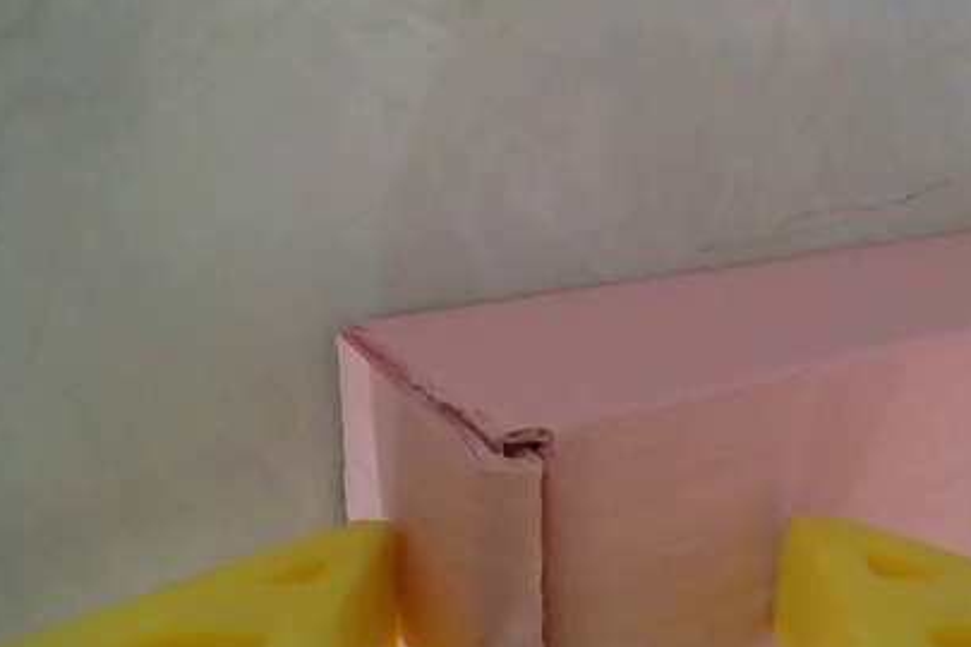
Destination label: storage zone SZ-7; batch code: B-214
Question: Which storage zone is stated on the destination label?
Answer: The stated storage zone is SZ-7.

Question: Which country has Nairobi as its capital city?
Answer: Nairobi is the capital city of Kenya.

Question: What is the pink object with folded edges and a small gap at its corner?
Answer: It appears to be a cardboard box.

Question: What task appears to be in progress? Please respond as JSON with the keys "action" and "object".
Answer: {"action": "grasping or handling", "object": "pink box"}

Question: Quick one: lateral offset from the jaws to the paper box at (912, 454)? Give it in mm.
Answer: Something like 35 mm right.

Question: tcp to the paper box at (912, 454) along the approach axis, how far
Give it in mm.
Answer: About 12 mm along the axis.

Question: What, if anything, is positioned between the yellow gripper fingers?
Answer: A corner of the pink box

